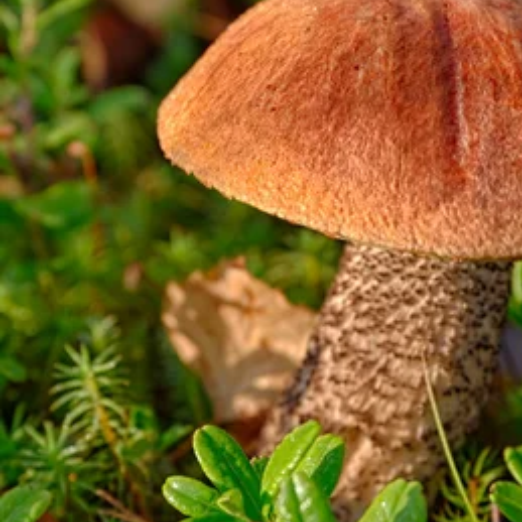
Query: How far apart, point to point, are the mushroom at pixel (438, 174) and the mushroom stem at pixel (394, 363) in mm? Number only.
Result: 57
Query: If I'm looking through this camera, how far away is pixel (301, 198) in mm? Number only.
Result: 236
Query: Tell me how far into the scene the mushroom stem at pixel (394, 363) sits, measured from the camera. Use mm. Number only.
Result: 285
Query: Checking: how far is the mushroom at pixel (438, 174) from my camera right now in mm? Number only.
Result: 237
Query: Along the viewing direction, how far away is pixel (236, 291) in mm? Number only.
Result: 339
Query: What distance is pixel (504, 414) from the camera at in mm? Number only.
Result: 320
